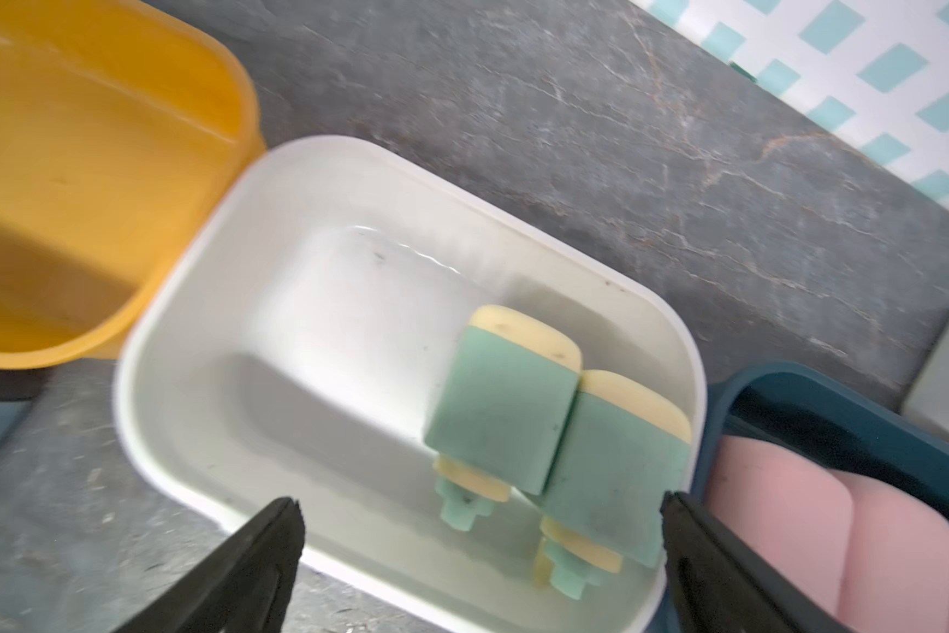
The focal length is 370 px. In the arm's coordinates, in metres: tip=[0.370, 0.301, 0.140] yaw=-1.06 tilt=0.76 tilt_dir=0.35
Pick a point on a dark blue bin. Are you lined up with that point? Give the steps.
Dark blue bin: at (782, 403)
Going straight down, the gripper lands at: (458, 493)
Gap right in the picture ≈ 0.200 m
Gap up in the picture ≈ 0.040 m
Picture right, in the arm's axes = (cos(yaw), sin(yaw)) = (cos(-1.06), sin(-1.06)) = (0.489, -0.872)
Picture up, in the arm's axes = (-sin(yaw), cos(yaw)) = (0.872, 0.489)
Move = gap right × picture right + gap up × picture up = 0.200 × (0.489, -0.872) + 0.040 × (0.872, 0.489) = (0.133, -0.155) m
New position = tip + move = (0.370, 0.301) + (0.133, -0.155) = (0.503, 0.146) m
Length of the move = √(0.133² + (-0.155)²) = 0.204 m
Lined up (within 0.02 m)? 0.204 ≥ 0.02, so no
